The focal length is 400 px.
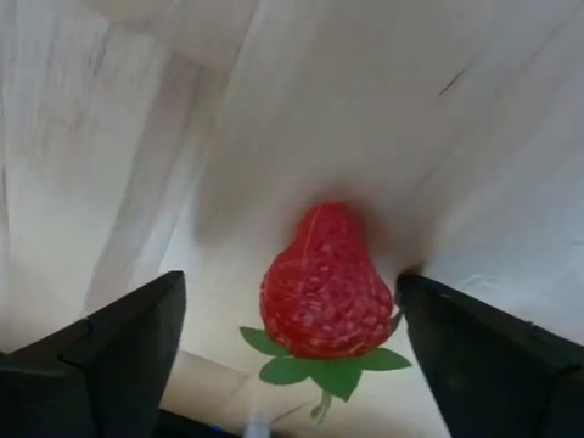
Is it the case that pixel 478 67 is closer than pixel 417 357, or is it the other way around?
pixel 478 67

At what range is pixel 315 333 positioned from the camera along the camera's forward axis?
0.090 metres

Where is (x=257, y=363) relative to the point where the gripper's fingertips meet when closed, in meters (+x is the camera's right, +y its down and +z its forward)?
(-0.014, 0.030, 0.028)

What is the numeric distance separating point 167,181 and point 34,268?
62 millimetres

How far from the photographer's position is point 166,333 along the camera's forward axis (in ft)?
0.286

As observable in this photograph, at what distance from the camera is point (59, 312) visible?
0.131 metres

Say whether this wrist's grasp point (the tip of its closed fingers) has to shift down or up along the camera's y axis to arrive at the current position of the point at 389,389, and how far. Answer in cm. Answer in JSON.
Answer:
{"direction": "down", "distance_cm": 3.9}

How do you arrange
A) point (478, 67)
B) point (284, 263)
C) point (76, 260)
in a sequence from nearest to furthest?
point (478, 67)
point (284, 263)
point (76, 260)

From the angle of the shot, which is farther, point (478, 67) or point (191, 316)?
point (191, 316)

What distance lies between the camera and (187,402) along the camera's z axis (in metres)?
0.161

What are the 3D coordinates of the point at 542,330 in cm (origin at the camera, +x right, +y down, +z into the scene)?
(4.6, 2.1, 7.6)

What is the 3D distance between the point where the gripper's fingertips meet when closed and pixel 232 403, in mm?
76

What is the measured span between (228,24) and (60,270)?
92 mm

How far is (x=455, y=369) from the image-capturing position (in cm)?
8.5

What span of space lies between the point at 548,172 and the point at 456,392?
4.9cm

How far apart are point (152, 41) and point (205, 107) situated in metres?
0.016

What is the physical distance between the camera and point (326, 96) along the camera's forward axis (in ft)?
0.254

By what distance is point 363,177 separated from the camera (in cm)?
8.8

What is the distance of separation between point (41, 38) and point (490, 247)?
10.8 cm

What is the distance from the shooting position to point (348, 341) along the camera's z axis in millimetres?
91

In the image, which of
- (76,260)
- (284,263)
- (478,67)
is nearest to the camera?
(478,67)

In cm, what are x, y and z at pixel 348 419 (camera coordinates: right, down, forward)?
(2.2, 7.8, 15.5)

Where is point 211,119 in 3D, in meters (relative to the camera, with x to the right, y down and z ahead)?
(-0.017, -0.021, 0.082)

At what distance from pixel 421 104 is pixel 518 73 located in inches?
0.65

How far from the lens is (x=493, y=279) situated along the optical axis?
0.337 feet

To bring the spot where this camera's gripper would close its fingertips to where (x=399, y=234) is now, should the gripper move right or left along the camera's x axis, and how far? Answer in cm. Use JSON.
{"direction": "right", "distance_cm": 2.4}

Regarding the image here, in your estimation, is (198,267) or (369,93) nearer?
(369,93)
